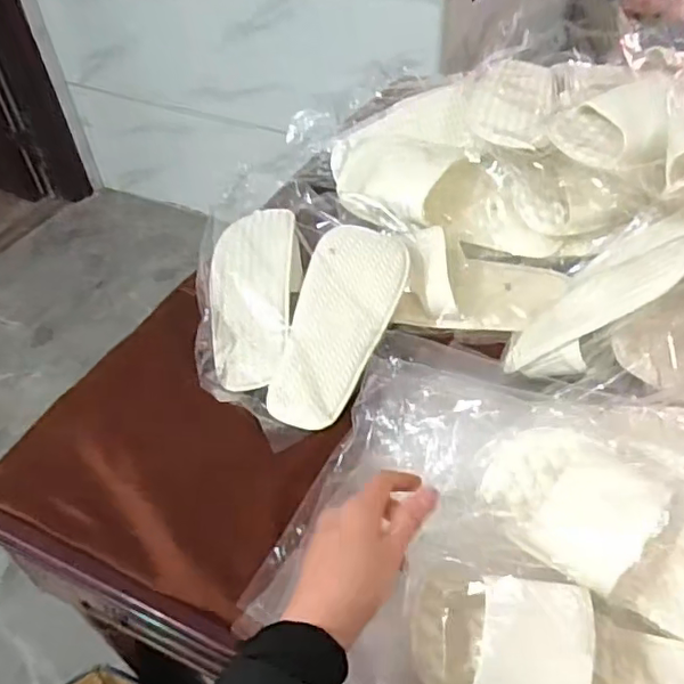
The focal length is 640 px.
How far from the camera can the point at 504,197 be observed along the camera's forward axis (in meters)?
0.72

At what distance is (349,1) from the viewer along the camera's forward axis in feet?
5.30

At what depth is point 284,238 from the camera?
701 mm

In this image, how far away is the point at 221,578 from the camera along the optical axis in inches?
19.59

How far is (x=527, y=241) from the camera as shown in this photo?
2.353ft

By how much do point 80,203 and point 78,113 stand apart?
29.7 centimetres

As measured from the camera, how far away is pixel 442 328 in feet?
2.21

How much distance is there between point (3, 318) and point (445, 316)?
5.388ft

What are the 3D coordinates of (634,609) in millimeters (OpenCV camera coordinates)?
(204, 187, 427)

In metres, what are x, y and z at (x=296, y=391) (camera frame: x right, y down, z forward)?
(-0.042, 0.047, 0.604)

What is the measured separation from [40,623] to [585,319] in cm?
120.2

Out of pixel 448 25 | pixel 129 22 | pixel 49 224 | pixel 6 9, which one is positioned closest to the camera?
pixel 448 25

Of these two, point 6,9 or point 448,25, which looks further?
point 6,9

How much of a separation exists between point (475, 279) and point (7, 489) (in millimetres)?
508

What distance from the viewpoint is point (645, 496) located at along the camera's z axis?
1.388ft

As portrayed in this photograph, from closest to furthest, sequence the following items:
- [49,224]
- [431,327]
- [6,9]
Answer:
1. [431,327]
2. [6,9]
3. [49,224]

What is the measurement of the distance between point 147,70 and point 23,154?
2.197ft

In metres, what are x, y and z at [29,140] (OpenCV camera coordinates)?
(-1.041, -0.669, 2.201)

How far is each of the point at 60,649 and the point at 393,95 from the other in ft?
3.81

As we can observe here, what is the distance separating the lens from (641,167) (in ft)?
1.84

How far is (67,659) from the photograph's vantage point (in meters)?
1.21

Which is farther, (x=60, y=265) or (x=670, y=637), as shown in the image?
(x=60, y=265)

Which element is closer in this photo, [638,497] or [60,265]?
[638,497]
